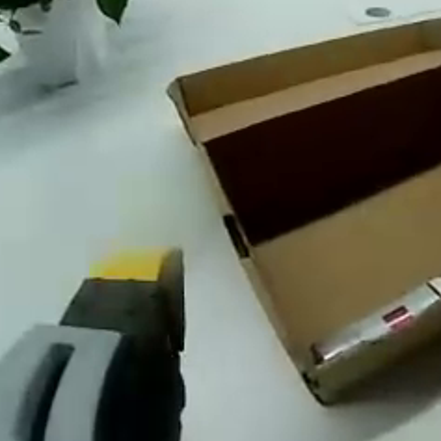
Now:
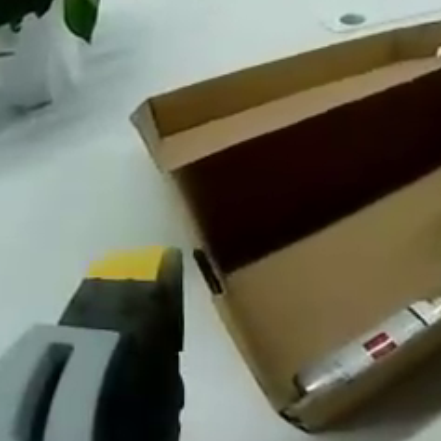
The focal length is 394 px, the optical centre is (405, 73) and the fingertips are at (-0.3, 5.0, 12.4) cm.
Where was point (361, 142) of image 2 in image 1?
[389, 123]
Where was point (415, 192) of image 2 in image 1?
[438, 175]
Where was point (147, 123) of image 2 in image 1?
[178, 101]
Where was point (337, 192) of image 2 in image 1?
[363, 172]
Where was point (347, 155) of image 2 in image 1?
[374, 136]
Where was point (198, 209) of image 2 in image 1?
[227, 182]
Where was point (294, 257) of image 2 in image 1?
[319, 233]
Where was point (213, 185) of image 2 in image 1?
[242, 160]
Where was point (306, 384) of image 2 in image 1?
[324, 352]
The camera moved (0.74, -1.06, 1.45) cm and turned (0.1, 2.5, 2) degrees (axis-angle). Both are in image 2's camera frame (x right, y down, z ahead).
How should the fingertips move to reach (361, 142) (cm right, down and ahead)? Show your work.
Match in image 1: (389, 123)
Lens distortion: small
Corrected for the turn = (389, 123) rotated by (-0.1, -2.5, -2) degrees = (374, 125)
Shift in y = 125 - 142 = -17 px
Pixels from centre = 125 - 73 = 52 px
Depth = (focal length * move down - pixels from centre * move ahead) / shift = (394 * (-1.06) - 52 * 1.45) / (-17) = (-417.64 - 75.4) / (-17) = -493.04 / (-17) = 29.0 cm
Right of the camera = (x - centre x) * depth / focal length = (361 - 405) * 29.0 / 394 = -3.2 cm
Down from the camera = (y - centre y) * depth / focal length = (142 - 73) * 29.0 / 394 = 5.1 cm
Offset = (right, down, depth) - fingertips = (-3.2, 5.1, 29.0) - (-0.3, 5.0, 12.4) = (-2.9, 0.1, 16.6) cm
Between the fingers? no
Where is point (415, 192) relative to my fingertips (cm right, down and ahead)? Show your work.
Match in image 1: (438, 175)
Lens distortion: too large to triangulate
Depth by eye ≈ 31.5 cm
Right of the camera ≈ 0.9 cm
Down from the camera ≈ 9.8 cm
Offset = (right, down, depth) - fingertips = (0.9, 9.8, 31.5) - (-0.3, 5.0, 12.4) = (1.2, 4.8, 19.1) cm
Between the fingers? no
